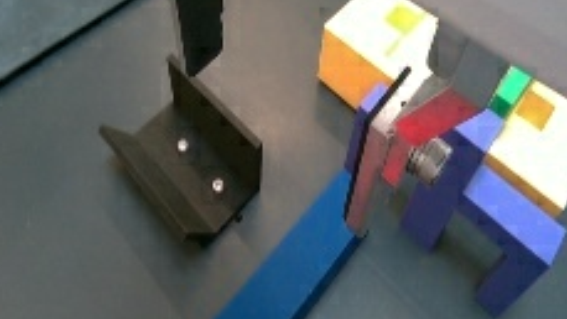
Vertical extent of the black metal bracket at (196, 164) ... 4.9 centimetres.
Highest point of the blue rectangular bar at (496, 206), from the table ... 6.8 centimetres.
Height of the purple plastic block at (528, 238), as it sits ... 6.8 centimetres.
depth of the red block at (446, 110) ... 9.8 centimetres.
